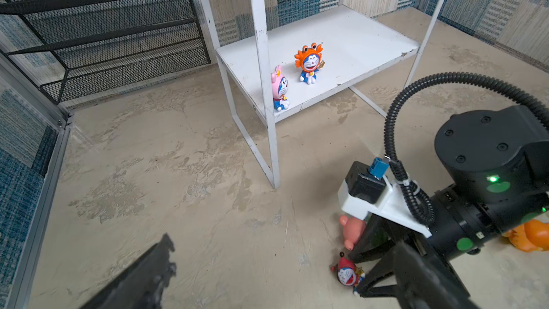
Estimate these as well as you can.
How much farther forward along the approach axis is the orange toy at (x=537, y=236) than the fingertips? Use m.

about 0.14 metres

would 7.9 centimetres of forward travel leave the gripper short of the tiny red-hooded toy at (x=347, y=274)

yes

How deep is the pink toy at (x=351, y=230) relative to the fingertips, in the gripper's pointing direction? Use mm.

about 163 millimetres

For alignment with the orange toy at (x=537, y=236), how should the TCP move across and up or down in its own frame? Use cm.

34 centimetres right, 17 centimetres down

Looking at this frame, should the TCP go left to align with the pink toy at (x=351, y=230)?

no

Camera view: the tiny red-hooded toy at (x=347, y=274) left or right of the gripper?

right

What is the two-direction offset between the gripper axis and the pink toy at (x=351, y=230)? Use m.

0.10 metres right, 0.18 metres down

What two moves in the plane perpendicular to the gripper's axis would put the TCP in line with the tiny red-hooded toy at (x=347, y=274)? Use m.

0.09 metres right, 0.21 metres down

